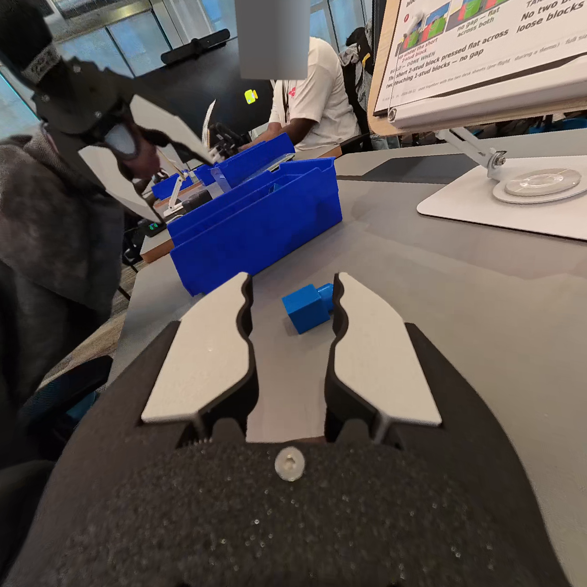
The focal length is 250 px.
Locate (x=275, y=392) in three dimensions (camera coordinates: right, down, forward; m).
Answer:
(-0.016, 0.088, 0.218)

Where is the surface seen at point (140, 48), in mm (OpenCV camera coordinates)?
(-2311, -3690, 3713)

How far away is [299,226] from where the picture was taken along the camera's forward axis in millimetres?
401

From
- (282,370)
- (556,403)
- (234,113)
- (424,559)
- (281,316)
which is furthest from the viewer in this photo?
(234,113)

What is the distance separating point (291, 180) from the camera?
1.744 ft

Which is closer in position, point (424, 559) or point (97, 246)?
point (424, 559)

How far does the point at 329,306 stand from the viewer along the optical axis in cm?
25.8

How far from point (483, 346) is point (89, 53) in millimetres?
5722

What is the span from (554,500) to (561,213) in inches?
10.35

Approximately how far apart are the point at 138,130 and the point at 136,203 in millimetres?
96

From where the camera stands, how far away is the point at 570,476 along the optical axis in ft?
0.39

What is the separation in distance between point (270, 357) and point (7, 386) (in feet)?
1.14

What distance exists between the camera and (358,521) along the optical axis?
0.04 meters

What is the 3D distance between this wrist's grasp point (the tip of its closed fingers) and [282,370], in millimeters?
122

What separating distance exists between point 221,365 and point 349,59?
5.320ft

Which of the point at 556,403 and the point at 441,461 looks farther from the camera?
the point at 556,403

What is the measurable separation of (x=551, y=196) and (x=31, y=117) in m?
5.65

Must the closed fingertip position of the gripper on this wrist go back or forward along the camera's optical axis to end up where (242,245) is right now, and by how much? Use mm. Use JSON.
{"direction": "forward", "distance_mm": 223}

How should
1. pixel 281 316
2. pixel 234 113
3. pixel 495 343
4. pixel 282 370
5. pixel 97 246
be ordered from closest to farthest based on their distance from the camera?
pixel 495 343, pixel 282 370, pixel 281 316, pixel 97 246, pixel 234 113

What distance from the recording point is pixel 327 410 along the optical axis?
0.19 meters

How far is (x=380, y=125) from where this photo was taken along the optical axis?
0.32 meters

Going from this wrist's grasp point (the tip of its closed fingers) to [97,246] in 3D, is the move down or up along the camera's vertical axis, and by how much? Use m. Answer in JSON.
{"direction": "up", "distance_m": 0.060}

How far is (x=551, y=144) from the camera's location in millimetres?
361

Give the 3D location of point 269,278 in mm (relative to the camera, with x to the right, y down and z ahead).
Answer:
(-38, -24, 381)

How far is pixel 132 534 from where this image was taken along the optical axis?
41 millimetres

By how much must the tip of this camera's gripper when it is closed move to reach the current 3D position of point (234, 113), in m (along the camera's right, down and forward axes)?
(-0.840, -2.534, 3.338)
